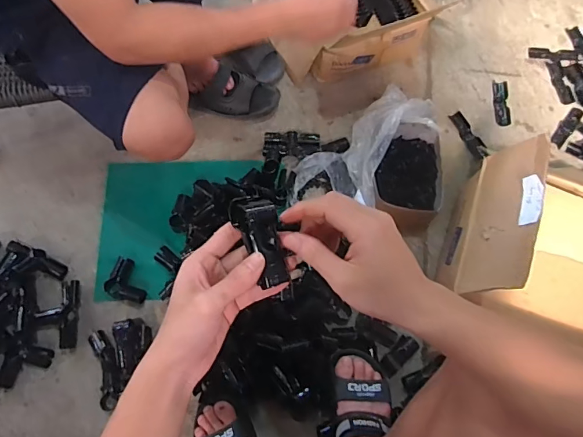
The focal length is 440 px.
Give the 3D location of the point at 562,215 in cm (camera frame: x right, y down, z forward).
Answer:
(53.5, -0.6, 90.7)

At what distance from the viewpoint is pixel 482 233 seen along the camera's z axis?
80.6 cm

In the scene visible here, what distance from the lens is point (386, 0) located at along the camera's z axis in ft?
3.508

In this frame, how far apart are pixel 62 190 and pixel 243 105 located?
1.474 feet

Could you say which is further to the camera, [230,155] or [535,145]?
[230,155]

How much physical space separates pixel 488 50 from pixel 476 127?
0.816 ft

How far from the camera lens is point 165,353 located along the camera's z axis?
14.02 inches

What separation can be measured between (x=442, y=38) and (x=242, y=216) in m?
1.000

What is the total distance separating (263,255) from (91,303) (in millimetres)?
623

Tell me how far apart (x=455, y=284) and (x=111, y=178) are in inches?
29.25

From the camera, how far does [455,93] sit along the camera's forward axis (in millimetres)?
1115

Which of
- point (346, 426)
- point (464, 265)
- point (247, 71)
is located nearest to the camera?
point (346, 426)

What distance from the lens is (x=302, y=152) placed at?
100.2 centimetres

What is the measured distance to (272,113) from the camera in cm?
106.5

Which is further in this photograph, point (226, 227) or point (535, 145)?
point (535, 145)

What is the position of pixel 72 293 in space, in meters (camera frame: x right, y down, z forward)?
(-0.437, 0.149, 0.847)

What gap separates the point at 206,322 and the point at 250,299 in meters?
0.076

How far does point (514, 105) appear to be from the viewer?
110.4cm

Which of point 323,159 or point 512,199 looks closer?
point 512,199

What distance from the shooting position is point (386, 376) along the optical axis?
842 mm

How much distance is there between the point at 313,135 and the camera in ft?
3.326

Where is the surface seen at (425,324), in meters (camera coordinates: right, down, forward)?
(0.111, 0.088, 0.376)

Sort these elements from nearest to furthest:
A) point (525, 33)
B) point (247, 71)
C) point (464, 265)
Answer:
point (464, 265)
point (247, 71)
point (525, 33)
